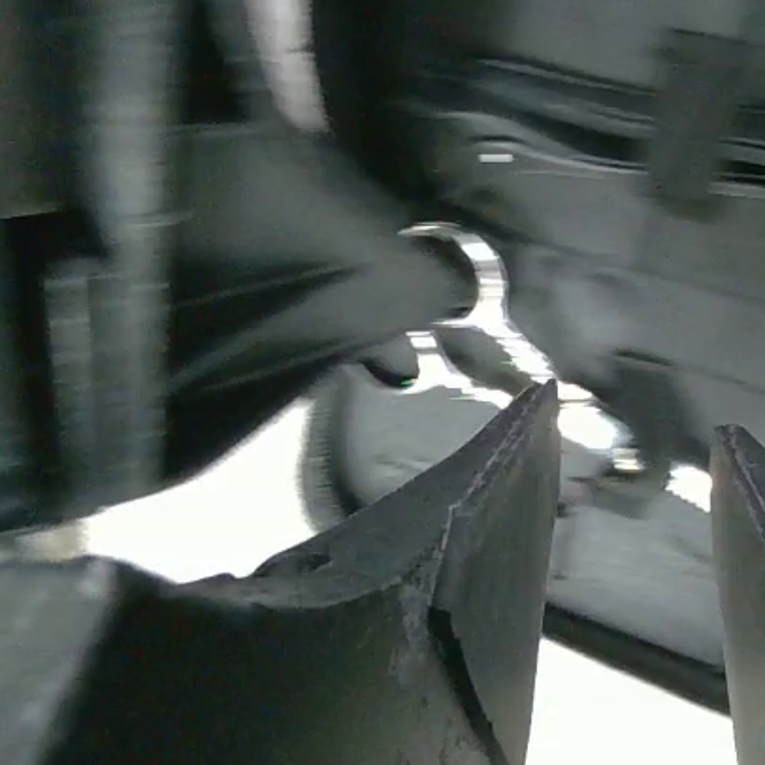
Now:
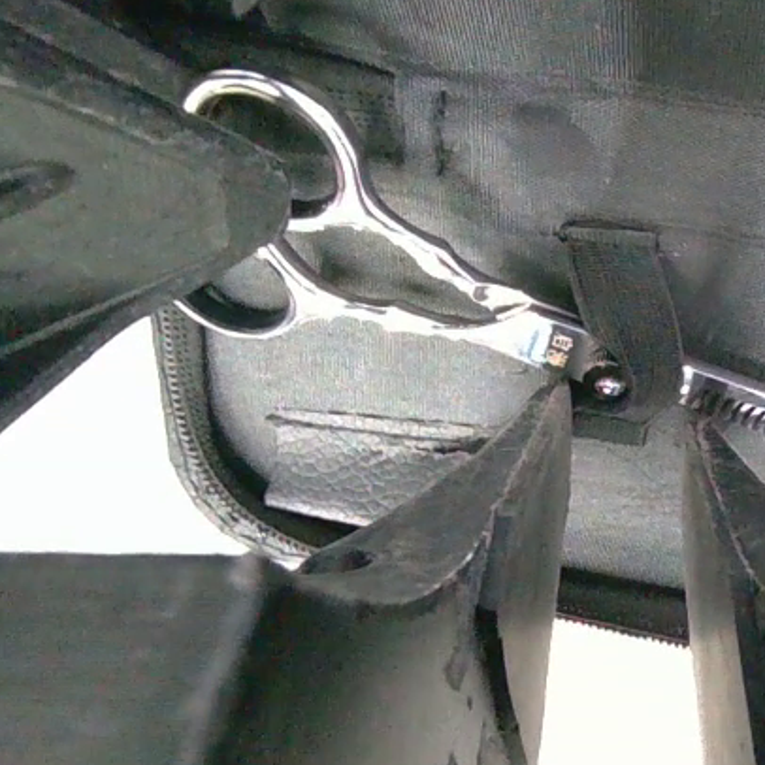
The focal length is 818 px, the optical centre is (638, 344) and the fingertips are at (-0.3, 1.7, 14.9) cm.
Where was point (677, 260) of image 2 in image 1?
[687, 388]
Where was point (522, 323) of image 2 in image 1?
[578, 418]
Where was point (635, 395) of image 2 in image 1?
[646, 476]
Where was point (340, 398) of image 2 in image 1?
[429, 450]
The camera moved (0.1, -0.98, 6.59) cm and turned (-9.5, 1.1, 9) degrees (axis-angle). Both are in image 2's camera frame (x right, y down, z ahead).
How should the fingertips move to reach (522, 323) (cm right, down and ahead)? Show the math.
Same point in image 1: (578, 418)
Lens distortion: small
Without the rotation = (578, 418) rotated by (9.5, -1.1, -9) degrees = (564, 292)
Disparity in x = 564 - 522 = 42 px
Pixels from centre = 564 - 638 = -74 px
Depth = (focal length · move right - pixels from centre · move ahead) / disparity = (818 · 0.1 - (-74) · 6.59) / 42 = (81.8 - (-487.66)) / 42 = 569.46 / 42 = 13.6 cm
Right of the camera = (x - centre x) · depth / focal length = (522 - 638) · 13.6 / 818 = -1.9 cm
Down from the camera = (y - centre y) · depth / focal length = (323 - 344) · 13.6 / 818 = -0.3 cm
Offset = (right, down, depth) - fingertips = (-1.9, -0.3, 13.6) - (-0.3, 1.7, 14.9) = (-1.6, -2.0, -1.3) cm
Between the fingers? no
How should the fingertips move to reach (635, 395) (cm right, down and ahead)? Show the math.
Same point in image 1: (646, 476)
Lens distortion: small
Without the rotation = (646, 476) rotated by (9.5, -1.1, -9) degrees = (640, 338)
Disparity in y = 338 - 395 = -57 px
Pixels from centre = 338 - 344 = -6 px
Depth = (focal length · move down - pixels from centre · move ahead) / disparity = (818 · (-0.98) - (-6) · 6.59) / (-57) = (-801.64 - (-39.54)) / (-57) = -762.1 / (-57) = 13.4 cm
Right of the camera = (x - centre x) · depth / focal length = (635 - 638) · 13.4 / 818 = 0.0 cm
Down from the camera = (y - centre y) · depth / focal length = (395 - 344) · 13.4 / 818 = 0.8 cm
Offset = (right, down, depth) - fingertips = (0.0, 0.8, 13.4) - (-0.3, 1.7, 14.9) = (0.3, -0.9, -1.5) cm
Between the fingers? maybe
